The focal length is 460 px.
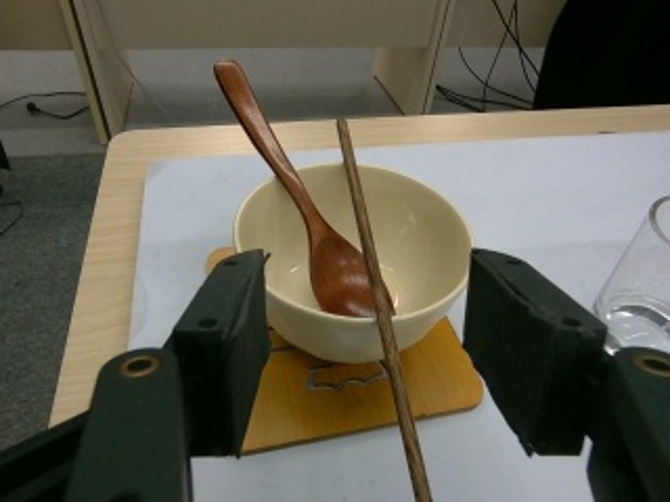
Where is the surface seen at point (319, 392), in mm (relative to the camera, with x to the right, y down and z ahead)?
(-8, 73, 233)

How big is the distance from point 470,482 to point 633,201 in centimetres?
30.8

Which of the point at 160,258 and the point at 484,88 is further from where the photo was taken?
the point at 484,88

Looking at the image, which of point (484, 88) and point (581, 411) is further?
point (484, 88)

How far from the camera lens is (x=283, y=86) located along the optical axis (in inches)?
84.64

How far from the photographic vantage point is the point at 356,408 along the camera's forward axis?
0.228 metres

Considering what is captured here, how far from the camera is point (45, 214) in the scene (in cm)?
131.4

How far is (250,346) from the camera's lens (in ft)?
0.274

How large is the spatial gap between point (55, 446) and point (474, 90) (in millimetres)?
2418

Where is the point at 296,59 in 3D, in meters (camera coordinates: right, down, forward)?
(-0.206, -1.014, 2.400)

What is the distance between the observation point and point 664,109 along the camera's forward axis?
0.602m

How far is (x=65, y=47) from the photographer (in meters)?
1.403

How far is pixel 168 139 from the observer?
450 millimetres

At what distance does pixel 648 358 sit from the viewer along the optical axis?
6.5 centimetres

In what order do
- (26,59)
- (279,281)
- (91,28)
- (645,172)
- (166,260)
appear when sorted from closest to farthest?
(279,281)
(166,260)
(645,172)
(91,28)
(26,59)

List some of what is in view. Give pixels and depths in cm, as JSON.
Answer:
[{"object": "brown spoon", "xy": [300, 193], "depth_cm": 25.2}, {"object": "cream bowl", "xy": [411, 235], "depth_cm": 27.4}, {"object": "wooden coaster", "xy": [348, 390], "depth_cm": 23.5}]

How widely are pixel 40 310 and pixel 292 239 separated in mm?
1041
